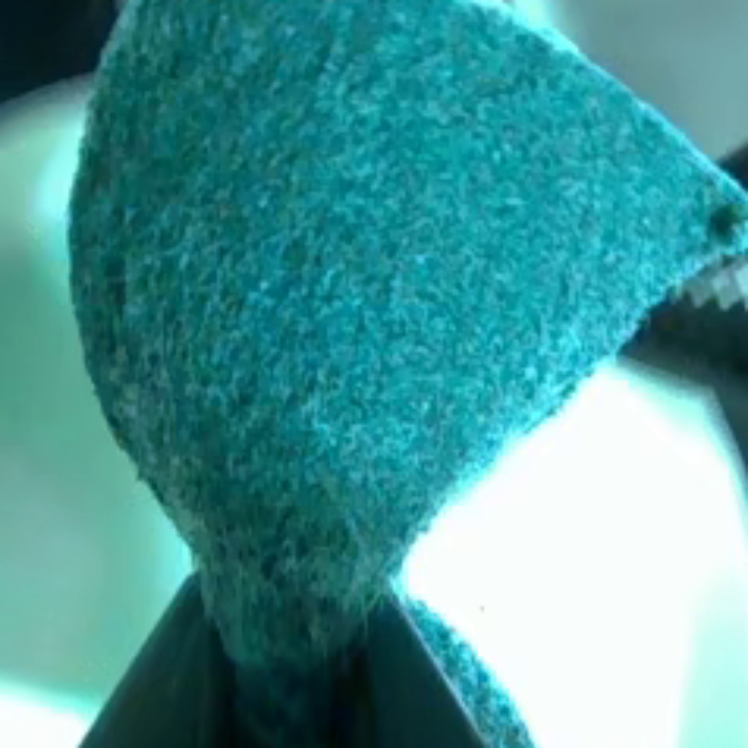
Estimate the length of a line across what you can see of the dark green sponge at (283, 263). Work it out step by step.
Actual span ≈ 4.8 cm
Edges: (115, 427), (525, 29)
Span in pixels = sqrt((525 - 115)^2 + (427 - 29)^2) = 571 px
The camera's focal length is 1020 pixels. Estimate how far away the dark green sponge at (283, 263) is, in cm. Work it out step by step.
Depth = focal length * actual span / span in pixels = 1020 * 4.8 / 571 = 8.6 cm
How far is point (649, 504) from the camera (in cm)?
21.2
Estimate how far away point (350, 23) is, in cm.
8.3
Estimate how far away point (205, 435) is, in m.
0.079
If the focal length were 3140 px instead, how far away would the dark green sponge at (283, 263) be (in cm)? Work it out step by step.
Depth = focal length * actual span / span in pixels = 3140 * 4.8 / 571 = 26.4 cm
